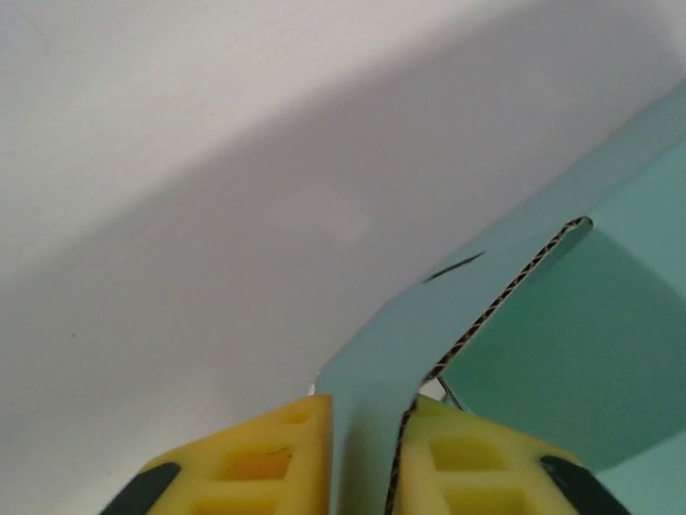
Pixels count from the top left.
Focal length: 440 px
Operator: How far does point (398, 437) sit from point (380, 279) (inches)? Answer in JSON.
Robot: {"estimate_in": 4.2}
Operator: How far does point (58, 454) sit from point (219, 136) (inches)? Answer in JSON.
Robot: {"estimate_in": 4.7}
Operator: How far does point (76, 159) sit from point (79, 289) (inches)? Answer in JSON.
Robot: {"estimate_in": 1.8}
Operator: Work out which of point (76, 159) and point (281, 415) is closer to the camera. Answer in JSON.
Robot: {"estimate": "point (281, 415)"}
